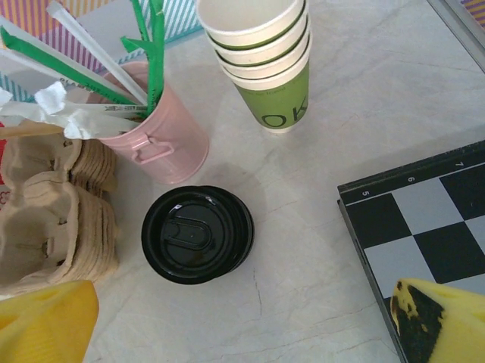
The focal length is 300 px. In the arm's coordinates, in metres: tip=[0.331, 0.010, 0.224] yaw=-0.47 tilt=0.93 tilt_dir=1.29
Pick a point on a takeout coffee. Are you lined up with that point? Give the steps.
Takeout coffee: pixel (197, 235)
Where the gripper would land if lowered vertically: (302, 314)
Offset right in the image ≈ -0.090 m
Offset up in the image ≈ 0.072 m
Image right, in the arm's axes = (cos(yaw), sin(yaw)) = (cos(-0.47), sin(-0.47)) = (0.892, -0.453)
Image up, in the arm's axes = (-sin(yaw), cos(yaw)) = (0.453, 0.892)
Move = offset right × image right + offset up × image up = -0.090 × (0.892, -0.453) + 0.072 × (0.453, 0.892) = (-0.048, 0.105) m
Target = tip + move = (0.331, 0.010) + (-0.048, 0.105) = (0.283, 0.115) m
Length of the move = √((-0.048)² + 0.105²) = 0.115 m
Lined up (within 0.02 m)? 0.115 ≥ 0.02, so no
